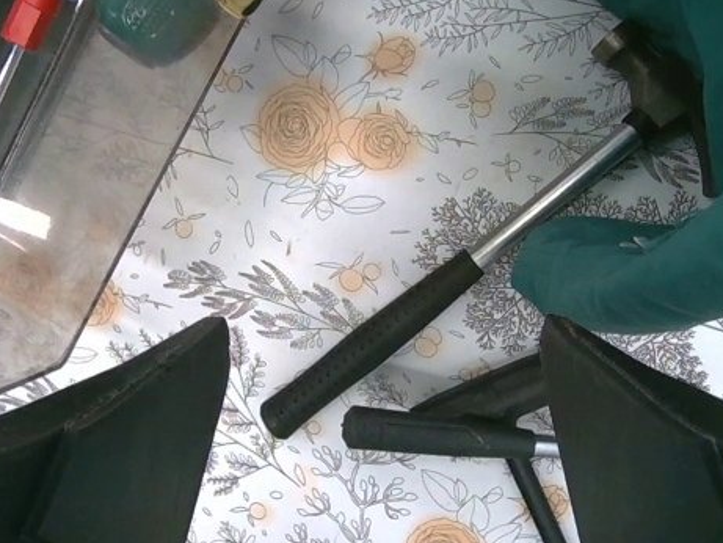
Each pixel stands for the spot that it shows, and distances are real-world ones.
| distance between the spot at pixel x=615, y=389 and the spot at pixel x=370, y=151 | 208mm |
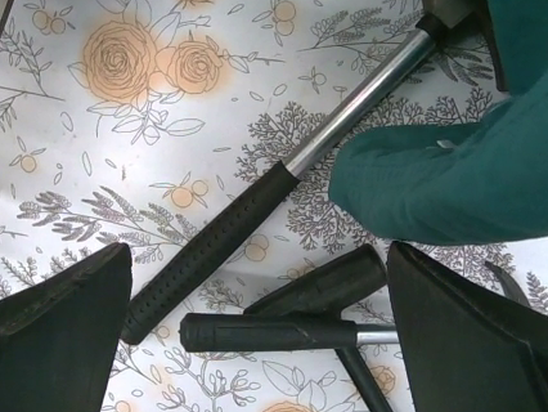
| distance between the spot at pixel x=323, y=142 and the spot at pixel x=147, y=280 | 122mm |
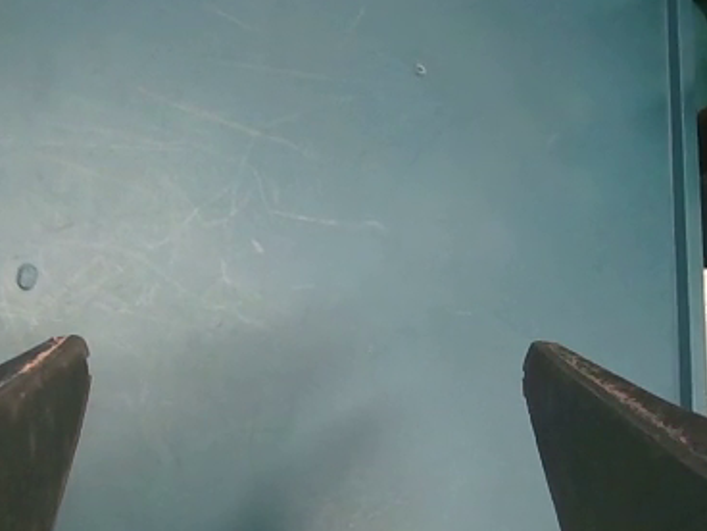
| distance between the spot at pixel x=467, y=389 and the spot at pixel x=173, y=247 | 84mm |
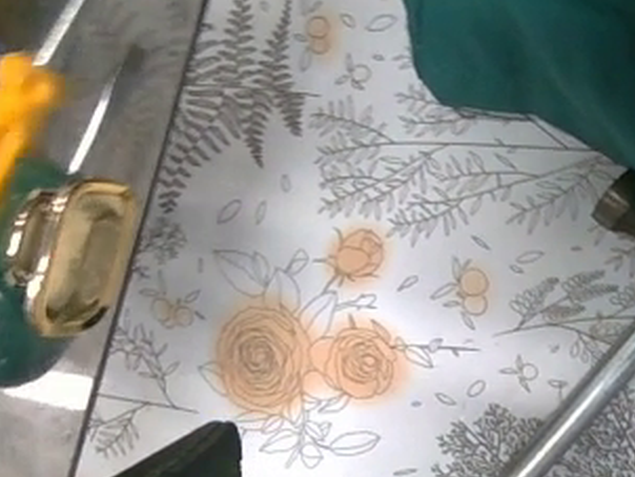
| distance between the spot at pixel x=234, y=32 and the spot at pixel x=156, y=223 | 80mm |
